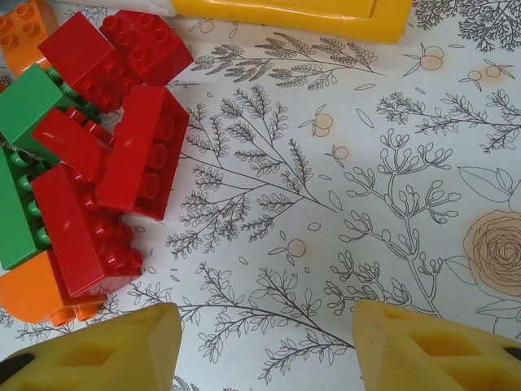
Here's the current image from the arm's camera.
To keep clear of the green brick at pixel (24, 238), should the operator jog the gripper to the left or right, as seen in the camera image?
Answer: right
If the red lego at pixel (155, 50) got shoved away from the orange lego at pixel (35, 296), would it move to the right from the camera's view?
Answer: yes
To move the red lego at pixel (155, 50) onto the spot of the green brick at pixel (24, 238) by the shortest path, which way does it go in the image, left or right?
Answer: left
